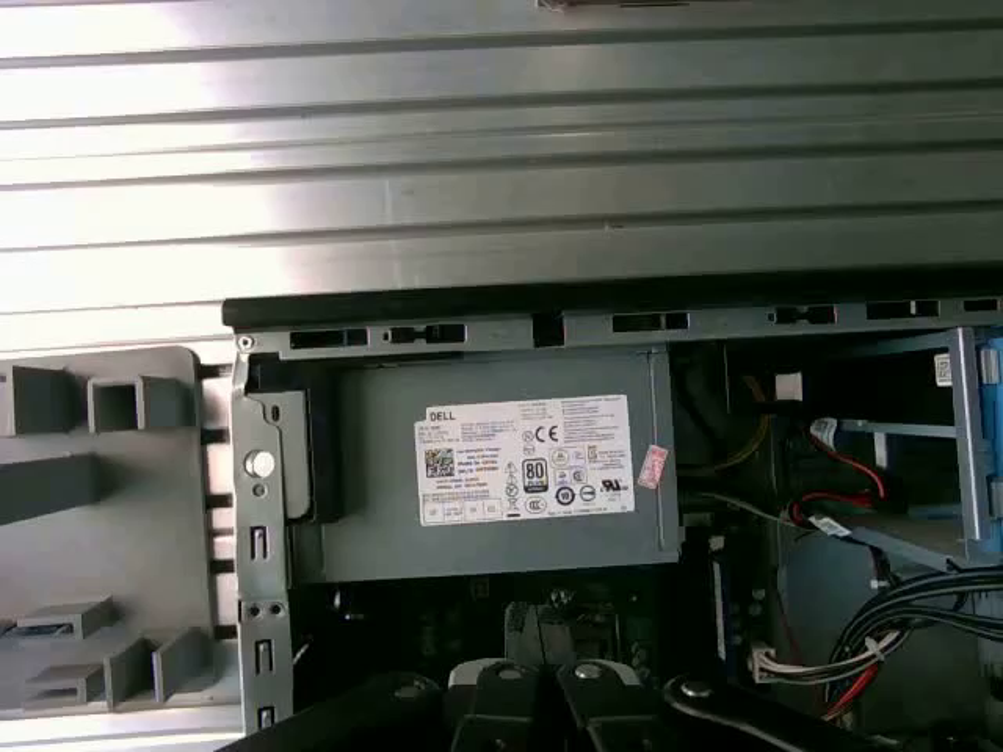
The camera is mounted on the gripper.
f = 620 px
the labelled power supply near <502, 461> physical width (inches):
3.1
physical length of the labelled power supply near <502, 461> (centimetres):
11.7
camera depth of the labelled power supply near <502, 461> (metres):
0.225
